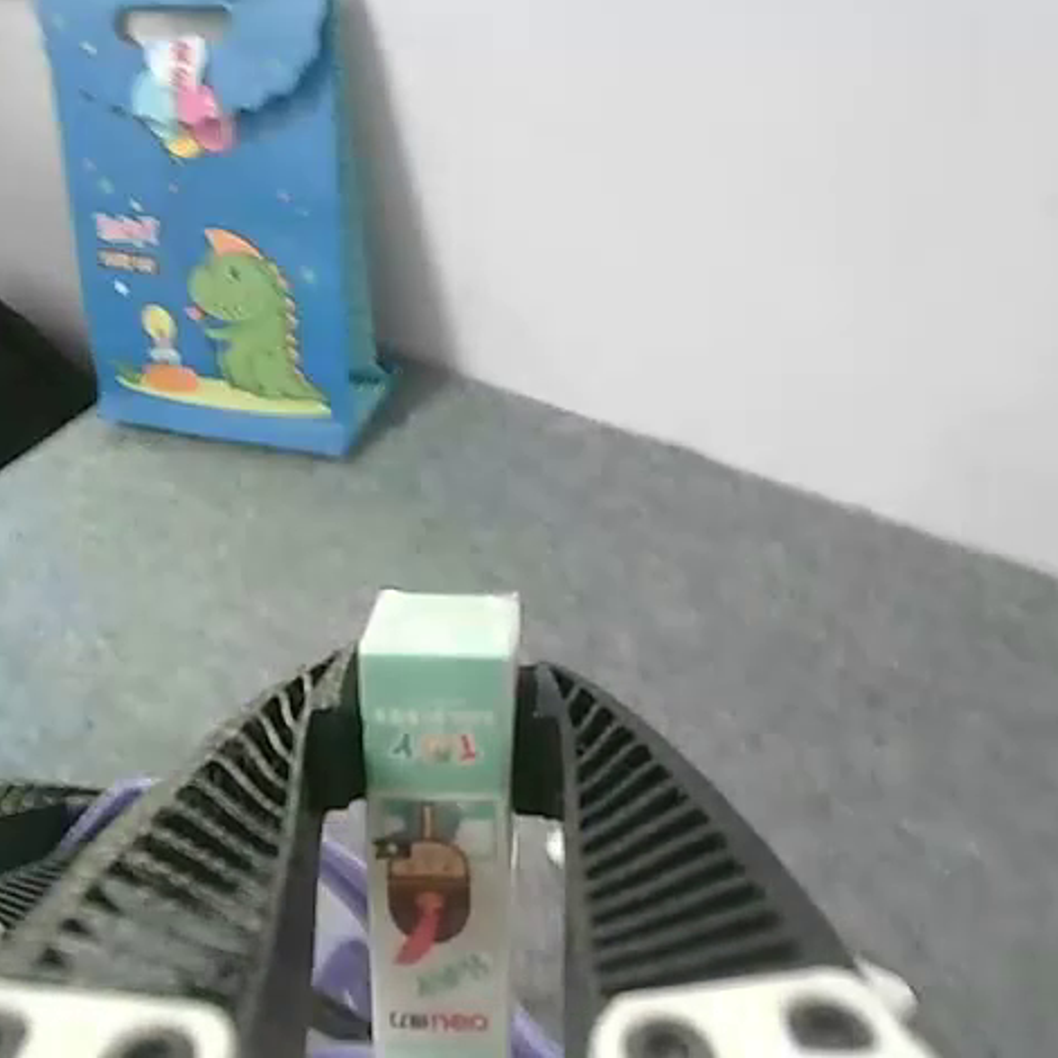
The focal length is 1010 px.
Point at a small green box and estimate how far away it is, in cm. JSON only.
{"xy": [437, 730], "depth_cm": 12.8}
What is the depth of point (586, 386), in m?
0.623
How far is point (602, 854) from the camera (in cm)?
9.7
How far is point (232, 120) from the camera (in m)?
0.585
